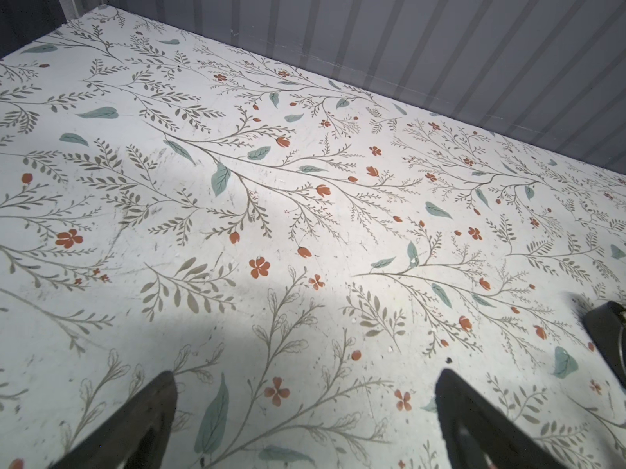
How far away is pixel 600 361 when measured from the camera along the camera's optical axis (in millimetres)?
238

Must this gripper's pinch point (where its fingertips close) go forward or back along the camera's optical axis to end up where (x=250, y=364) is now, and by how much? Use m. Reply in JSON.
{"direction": "forward", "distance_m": 0.068}

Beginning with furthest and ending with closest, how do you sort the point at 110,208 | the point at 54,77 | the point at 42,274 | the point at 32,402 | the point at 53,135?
the point at 54,77, the point at 53,135, the point at 110,208, the point at 42,274, the point at 32,402

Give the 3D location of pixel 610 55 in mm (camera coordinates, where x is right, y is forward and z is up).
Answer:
(439, 402, 248)

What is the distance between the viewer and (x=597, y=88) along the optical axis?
43.5 centimetres

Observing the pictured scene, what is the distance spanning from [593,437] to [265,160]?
0.334m

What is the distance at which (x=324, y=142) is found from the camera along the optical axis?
31.1cm

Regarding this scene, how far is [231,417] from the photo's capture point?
0.145 m

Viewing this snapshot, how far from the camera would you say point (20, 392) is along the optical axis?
127 millimetres

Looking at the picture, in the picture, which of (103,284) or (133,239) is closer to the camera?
(103,284)

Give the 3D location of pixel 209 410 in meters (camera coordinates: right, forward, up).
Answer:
(-0.057, 0.144, -0.091)

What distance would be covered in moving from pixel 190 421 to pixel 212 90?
1.015 ft

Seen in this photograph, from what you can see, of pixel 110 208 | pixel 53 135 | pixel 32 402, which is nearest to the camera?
pixel 32 402

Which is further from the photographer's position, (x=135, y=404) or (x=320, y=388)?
(x=320, y=388)

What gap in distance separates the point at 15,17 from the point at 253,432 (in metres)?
0.495

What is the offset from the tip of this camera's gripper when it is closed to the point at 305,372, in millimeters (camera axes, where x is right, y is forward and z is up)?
(-1, 74, -31)

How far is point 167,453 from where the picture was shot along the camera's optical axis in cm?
13.0

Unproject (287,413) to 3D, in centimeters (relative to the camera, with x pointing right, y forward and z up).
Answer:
(-1.5, 15.3, -9.7)

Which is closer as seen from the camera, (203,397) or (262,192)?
(203,397)

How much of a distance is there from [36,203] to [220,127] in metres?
0.162

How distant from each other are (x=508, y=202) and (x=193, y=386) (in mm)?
391

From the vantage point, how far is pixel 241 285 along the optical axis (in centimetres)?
18.8

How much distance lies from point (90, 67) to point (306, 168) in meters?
0.252

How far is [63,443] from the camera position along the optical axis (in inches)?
4.79

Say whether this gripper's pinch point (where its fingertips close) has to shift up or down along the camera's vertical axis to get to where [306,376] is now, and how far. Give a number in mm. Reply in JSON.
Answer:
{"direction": "down", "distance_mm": 33}

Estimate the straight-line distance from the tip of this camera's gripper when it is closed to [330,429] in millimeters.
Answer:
84

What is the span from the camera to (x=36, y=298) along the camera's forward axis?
15.0 cm
